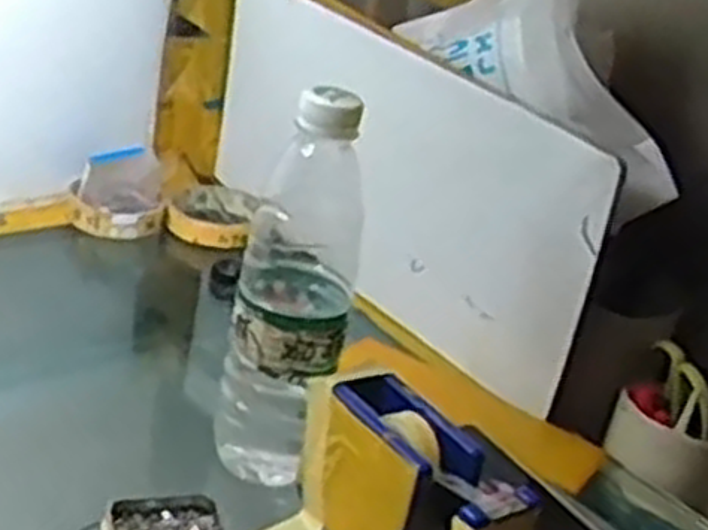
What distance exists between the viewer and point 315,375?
607mm

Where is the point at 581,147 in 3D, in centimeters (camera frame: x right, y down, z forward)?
(13.8, -7.2, 68.1)

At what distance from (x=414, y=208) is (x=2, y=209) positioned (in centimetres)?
35.5

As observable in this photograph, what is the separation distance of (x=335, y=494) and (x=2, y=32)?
0.547 metres

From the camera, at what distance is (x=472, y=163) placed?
771 millimetres

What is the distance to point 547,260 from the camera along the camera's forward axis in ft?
2.441

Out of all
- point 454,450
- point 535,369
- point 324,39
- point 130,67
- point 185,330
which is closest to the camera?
point 454,450

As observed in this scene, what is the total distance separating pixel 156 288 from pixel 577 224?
0.543 meters

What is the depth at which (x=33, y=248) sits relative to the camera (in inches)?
37.16

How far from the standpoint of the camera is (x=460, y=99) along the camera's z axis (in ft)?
2.492

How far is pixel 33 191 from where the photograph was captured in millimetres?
970

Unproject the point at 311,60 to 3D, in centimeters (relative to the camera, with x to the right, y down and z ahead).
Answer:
(-3.5, -16.6, 89.7)

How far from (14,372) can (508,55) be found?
49.5cm

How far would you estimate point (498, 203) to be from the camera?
0.762m

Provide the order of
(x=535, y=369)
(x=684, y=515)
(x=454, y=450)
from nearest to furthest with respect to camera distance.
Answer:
(x=454, y=450) → (x=684, y=515) → (x=535, y=369)

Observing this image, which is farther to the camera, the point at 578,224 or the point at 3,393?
the point at 3,393

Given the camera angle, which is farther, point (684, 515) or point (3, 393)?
point (3, 393)

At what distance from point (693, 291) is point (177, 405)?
1.832ft

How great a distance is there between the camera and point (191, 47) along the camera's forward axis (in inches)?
39.78

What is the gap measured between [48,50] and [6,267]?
193mm

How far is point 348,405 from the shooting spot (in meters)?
0.590

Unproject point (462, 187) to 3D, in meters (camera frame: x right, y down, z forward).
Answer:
(0.076, -0.055, 0.788)

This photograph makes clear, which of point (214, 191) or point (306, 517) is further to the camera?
point (214, 191)
